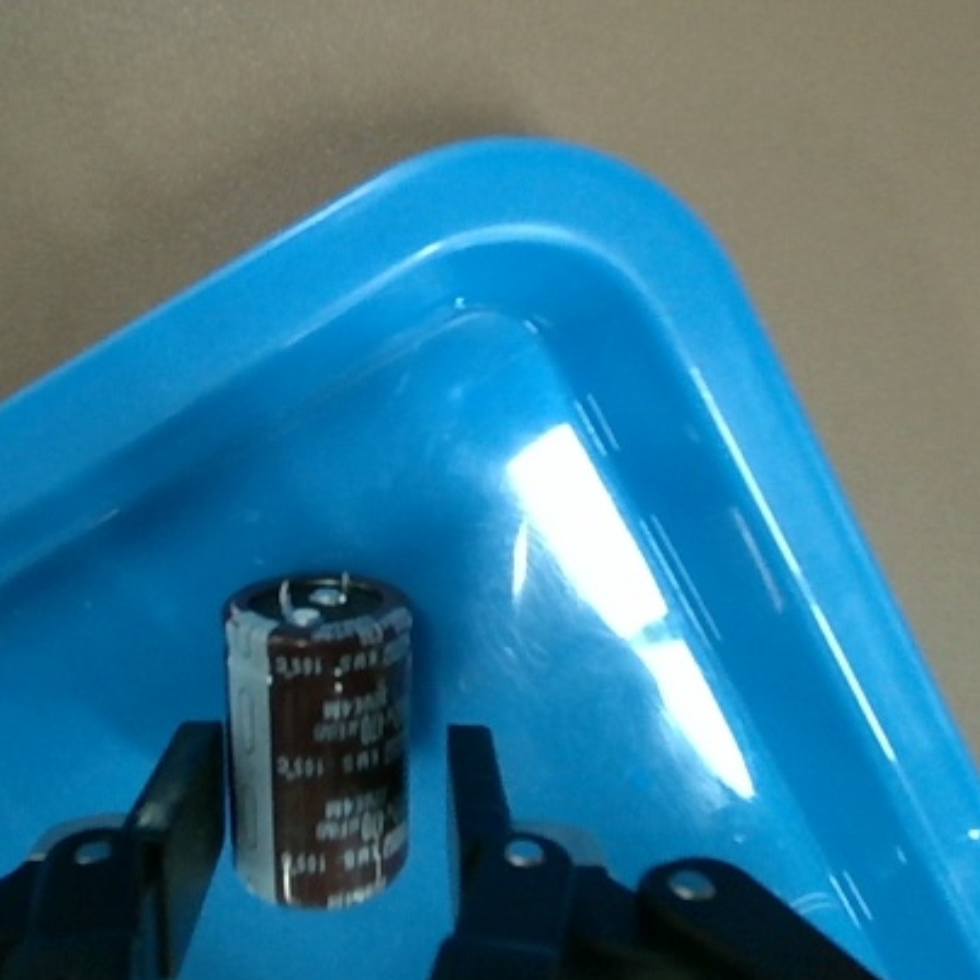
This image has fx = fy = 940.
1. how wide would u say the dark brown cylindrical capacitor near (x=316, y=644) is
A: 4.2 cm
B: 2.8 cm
B: 2.8 cm
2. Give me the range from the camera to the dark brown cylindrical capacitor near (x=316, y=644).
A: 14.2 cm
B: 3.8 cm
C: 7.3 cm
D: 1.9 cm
A: 14.2 cm
